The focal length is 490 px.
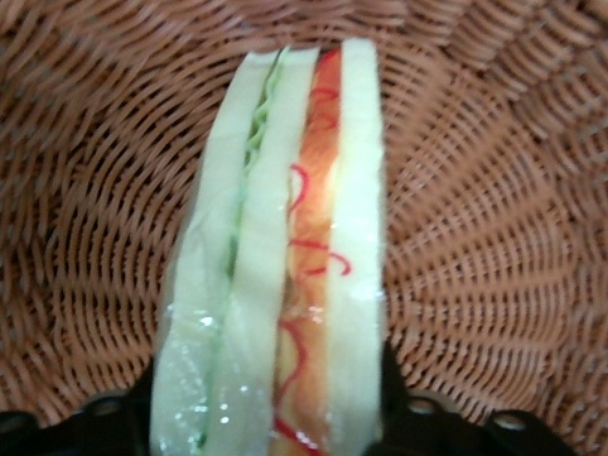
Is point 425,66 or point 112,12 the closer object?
point 112,12

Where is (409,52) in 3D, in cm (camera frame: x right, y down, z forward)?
(3.9, -6.5, 17.8)

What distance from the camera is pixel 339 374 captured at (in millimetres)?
115

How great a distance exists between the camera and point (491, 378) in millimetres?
205

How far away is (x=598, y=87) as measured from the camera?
0.15 m

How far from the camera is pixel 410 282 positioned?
7.73 inches

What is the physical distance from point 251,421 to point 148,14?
131 millimetres

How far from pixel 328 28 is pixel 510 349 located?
14.8cm

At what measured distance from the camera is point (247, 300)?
0.393 feet

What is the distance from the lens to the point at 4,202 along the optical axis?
180 mm

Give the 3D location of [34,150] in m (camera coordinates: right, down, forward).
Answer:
(-0.097, -0.028, 0.178)

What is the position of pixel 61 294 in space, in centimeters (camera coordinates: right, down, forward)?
(-10.0, 2.7, 20.5)

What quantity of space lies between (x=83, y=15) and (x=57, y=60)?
18mm

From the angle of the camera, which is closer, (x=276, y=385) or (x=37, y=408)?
(x=276, y=385)

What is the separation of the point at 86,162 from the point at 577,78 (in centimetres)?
18.0

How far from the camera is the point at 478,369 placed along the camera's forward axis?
203 millimetres

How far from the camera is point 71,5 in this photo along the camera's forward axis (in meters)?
0.15

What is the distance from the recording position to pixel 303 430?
0.11 m

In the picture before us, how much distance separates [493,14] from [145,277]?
0.533 feet

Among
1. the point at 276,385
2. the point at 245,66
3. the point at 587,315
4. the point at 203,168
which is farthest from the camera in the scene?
the point at 587,315

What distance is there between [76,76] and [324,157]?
9.6 centimetres

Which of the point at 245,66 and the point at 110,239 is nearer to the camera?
the point at 245,66

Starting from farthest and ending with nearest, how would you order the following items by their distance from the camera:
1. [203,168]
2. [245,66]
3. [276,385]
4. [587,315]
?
[587,315] → [245,66] → [203,168] → [276,385]
